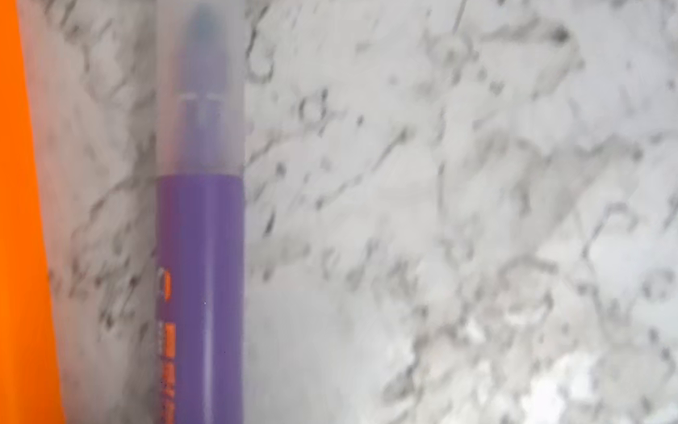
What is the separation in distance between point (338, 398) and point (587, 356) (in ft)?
0.15

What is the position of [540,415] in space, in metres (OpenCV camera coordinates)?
(0.034, 0.034, 0.110)

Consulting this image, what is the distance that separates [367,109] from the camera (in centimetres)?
10.4

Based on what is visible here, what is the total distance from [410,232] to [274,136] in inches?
1.17

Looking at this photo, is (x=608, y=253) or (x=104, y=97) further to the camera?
(x=608, y=253)

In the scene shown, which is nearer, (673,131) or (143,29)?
(143,29)

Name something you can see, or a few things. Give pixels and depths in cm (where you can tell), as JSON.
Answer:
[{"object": "clear pen cap", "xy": [199, 57]}, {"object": "purple pen", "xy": [199, 328], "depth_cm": 8.1}]

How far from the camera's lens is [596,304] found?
0.371 ft

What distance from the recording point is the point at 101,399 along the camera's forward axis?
0.09 meters

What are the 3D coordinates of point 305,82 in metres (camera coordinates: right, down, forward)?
(-0.007, -0.022, 0.102)

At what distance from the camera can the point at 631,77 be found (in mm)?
115

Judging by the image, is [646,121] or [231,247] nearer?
[231,247]

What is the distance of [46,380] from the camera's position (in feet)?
0.27

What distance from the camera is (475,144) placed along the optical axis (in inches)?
4.28

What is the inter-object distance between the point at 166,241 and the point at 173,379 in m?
0.02

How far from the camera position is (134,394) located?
0.306ft

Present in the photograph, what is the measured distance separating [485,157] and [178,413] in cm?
6.9

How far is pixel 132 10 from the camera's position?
94mm
